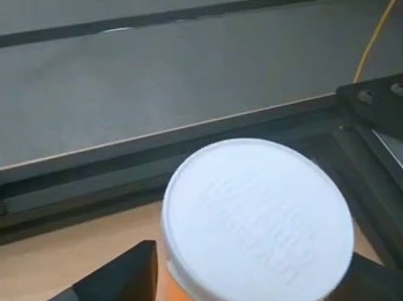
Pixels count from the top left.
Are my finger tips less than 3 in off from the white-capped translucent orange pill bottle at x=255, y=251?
yes
